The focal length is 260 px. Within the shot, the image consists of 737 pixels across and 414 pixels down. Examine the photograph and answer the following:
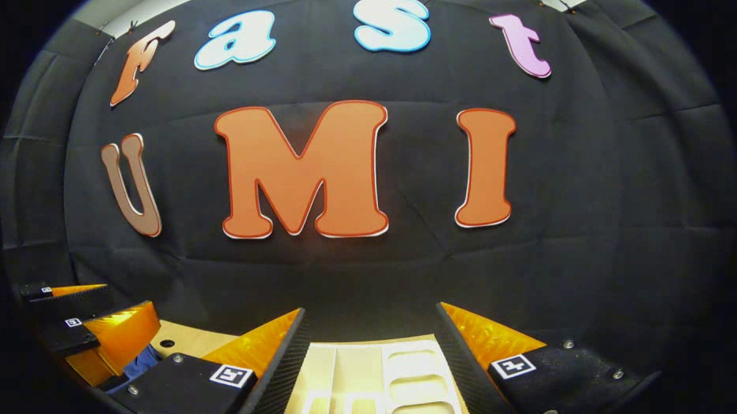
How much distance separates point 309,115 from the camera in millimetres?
464

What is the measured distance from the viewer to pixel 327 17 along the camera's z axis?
45.3 cm

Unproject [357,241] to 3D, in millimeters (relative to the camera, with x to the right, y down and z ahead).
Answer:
(-24, 82, 523)

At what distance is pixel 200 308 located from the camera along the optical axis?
541 millimetres

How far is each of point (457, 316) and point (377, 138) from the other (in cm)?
42.3

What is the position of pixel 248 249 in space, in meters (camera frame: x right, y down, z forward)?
(-0.269, 0.109, 0.515)

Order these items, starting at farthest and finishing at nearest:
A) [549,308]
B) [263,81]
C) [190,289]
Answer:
[549,308] > [190,289] > [263,81]

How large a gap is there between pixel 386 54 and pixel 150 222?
727mm

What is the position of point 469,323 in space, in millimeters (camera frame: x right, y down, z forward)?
(51, 67, 107)

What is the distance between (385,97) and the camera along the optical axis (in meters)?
0.474

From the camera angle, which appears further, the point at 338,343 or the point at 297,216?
the point at 338,343

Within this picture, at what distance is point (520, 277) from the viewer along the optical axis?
577mm

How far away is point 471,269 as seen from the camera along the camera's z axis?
56.2 cm

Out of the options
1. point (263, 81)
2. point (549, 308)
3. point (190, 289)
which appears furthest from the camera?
point (549, 308)

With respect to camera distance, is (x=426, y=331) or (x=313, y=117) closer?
(x=313, y=117)

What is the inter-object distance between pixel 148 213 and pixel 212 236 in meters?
0.192

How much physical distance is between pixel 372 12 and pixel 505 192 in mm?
615

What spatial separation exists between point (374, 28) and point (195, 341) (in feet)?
3.632

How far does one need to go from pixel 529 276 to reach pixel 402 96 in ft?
2.045

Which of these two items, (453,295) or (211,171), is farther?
(453,295)

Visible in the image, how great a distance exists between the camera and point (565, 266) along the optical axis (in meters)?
0.579

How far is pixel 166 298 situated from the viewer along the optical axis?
528mm

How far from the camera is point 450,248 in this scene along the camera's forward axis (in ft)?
1.782
